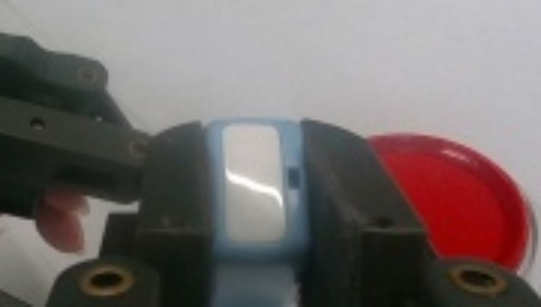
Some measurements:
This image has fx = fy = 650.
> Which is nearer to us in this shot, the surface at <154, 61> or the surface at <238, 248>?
the surface at <238, 248>
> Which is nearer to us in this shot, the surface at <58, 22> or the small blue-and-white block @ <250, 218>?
the small blue-and-white block @ <250, 218>
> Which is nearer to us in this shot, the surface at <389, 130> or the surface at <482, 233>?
the surface at <482, 233>
